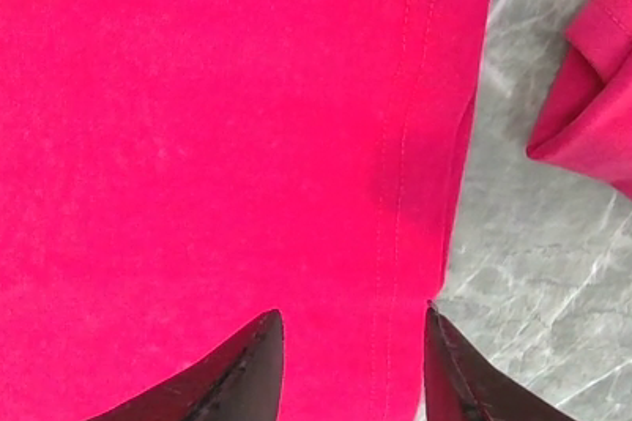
Question: For alignment with the red cloth at (163,106), would you move the gripper left or right? Use a full sentence.
Answer: The red cloth at (163,106) is positioned to the gripper's left.

Question: how far do I still have to push forward to be even with the red cloth at (163,106)
Use a full sentence.
Answer: Only counting the approach direction, the red cloth at (163,106) is forward of the fingertip plane by 61 mm.

